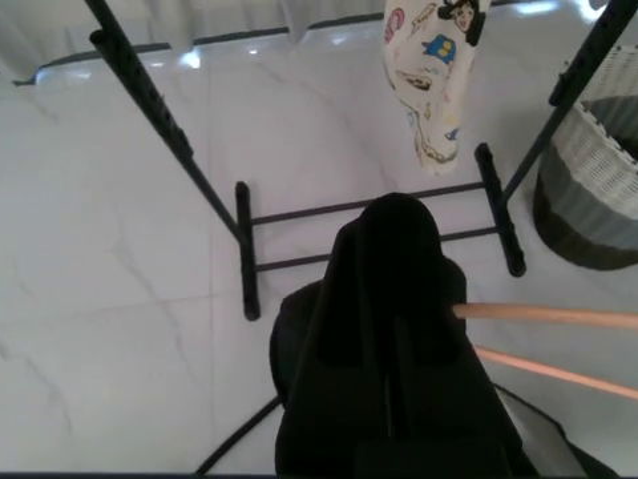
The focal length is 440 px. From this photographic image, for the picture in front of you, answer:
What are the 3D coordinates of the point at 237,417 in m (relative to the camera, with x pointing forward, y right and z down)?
(1.066, -0.199, 0.437)

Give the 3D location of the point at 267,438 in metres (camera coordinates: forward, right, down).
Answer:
(1.039, -0.121, 0.478)

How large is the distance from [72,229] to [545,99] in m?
1.503

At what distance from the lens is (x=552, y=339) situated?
1.077 meters

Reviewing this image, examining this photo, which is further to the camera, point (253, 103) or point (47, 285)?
point (253, 103)

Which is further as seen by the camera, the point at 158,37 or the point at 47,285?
the point at 158,37

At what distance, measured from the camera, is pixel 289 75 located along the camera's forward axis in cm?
144.8

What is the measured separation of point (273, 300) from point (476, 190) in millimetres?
663

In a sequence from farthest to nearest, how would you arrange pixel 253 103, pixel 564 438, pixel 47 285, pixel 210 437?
pixel 253 103 → pixel 47 285 → pixel 210 437 → pixel 564 438

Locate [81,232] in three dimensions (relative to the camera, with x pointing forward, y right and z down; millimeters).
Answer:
(1287, -694, -22)

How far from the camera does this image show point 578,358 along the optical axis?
1.054m

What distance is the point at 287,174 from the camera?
1313 mm

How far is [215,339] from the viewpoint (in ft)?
3.759

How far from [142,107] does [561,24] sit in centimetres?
145.9

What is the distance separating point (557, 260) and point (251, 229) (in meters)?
0.851

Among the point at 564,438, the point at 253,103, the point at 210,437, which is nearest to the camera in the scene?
the point at 564,438

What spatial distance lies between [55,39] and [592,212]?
1418 millimetres

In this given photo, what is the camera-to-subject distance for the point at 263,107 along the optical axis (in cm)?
140.8

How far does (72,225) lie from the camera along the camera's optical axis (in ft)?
4.256

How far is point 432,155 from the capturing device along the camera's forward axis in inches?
23.21

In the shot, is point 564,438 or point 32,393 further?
point 32,393

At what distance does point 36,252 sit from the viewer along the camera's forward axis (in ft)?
4.167

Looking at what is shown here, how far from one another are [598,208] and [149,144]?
125.1 cm
